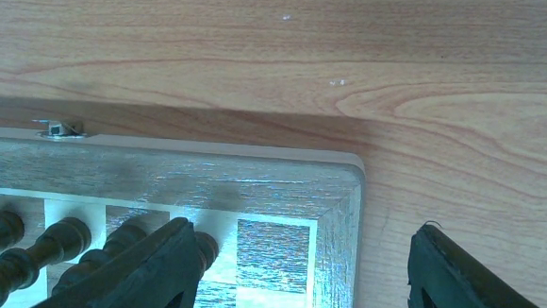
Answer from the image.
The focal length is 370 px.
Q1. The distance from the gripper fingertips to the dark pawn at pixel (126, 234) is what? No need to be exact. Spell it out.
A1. ten centimetres

